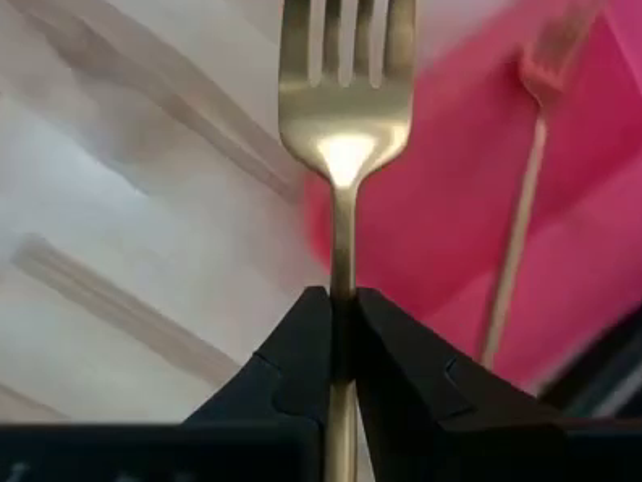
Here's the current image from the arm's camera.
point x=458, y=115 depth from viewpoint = 25.4 cm.
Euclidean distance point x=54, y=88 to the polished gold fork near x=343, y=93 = 16.5 cm.
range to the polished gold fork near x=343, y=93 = 10.0 cm.
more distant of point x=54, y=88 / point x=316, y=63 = Point x=54, y=88.
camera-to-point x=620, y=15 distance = 25.2 cm.
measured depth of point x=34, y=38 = 20.5 cm.
